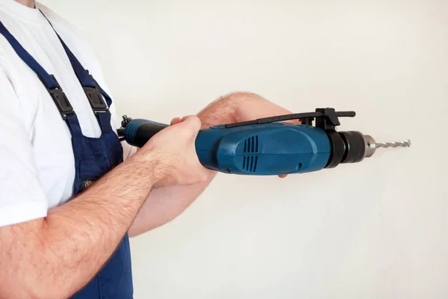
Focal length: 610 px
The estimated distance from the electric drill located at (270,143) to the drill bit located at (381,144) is 237mm.
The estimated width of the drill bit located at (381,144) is 9mm.
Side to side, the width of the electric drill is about 94mm.
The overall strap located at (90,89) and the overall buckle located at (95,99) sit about 21mm from each other.
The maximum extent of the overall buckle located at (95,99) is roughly 64mm.
